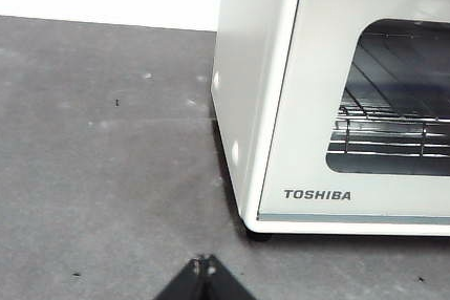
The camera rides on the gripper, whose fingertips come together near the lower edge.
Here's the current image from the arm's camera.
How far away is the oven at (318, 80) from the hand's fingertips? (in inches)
Approximately 6 inches
